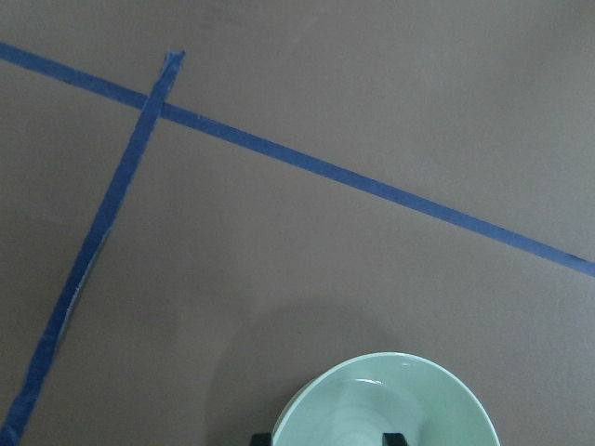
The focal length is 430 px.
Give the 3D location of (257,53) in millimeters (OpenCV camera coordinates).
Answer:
(-26, -111, 278)

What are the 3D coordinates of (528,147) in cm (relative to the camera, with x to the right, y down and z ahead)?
(17.0, -5.8, 31.9)

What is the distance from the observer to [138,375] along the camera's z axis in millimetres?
218

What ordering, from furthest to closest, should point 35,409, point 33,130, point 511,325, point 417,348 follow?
1. point 511,325
2. point 417,348
3. point 33,130
4. point 35,409

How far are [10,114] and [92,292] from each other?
106 mm

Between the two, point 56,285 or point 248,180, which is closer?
point 56,285

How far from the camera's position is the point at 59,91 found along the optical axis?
0.240 metres

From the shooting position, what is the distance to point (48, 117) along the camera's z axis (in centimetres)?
23.5

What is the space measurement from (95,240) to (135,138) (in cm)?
6.1

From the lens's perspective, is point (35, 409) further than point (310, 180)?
No

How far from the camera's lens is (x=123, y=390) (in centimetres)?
21.5

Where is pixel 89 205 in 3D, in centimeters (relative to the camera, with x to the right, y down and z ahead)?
(-11.1, -1.1, 23.1)

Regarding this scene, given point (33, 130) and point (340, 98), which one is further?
point (340, 98)

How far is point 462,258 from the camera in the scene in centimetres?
28.3

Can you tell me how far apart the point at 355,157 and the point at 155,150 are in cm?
12.3

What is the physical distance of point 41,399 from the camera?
0.205 metres

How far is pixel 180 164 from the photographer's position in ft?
0.816

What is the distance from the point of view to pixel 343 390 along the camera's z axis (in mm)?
234

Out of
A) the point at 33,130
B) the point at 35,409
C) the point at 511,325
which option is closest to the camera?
the point at 35,409

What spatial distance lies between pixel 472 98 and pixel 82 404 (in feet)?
1.025

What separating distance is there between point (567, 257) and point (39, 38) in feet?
1.207

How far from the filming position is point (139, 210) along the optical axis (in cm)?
23.7

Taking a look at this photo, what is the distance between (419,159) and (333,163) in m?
0.062
